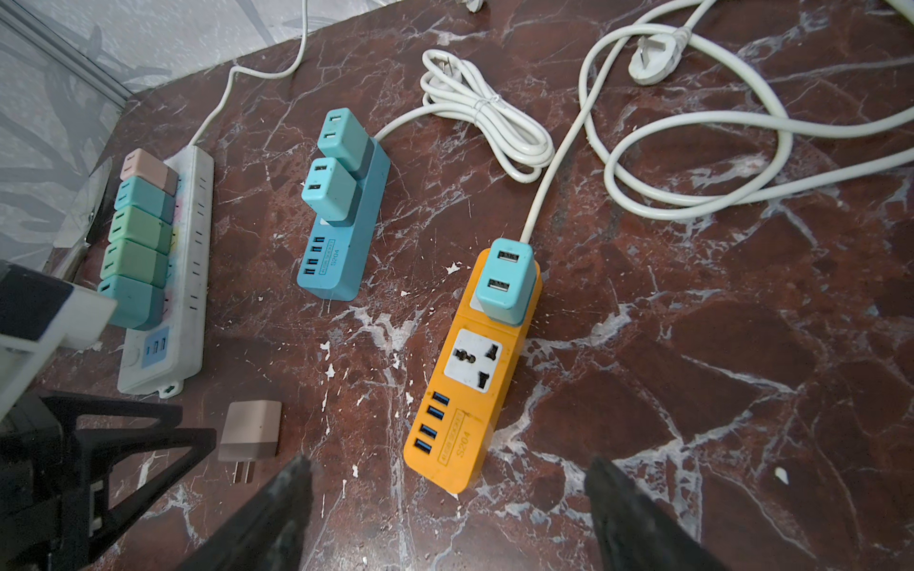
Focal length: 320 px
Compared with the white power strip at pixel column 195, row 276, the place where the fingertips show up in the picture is lower.
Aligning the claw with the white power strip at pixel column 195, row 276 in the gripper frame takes 29.4 centimeters left and 6.8 centimeters down.
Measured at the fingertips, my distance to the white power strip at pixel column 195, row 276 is 40.8 centimeters.
